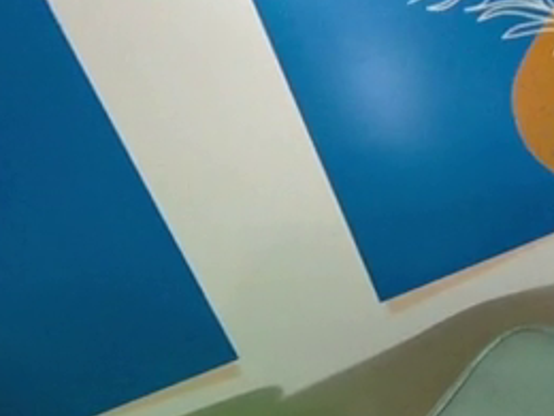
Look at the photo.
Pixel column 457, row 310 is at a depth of 71 cm.
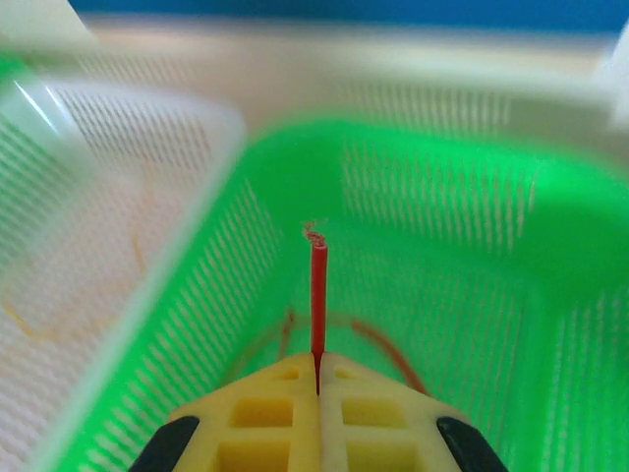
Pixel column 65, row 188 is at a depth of 40 cm.
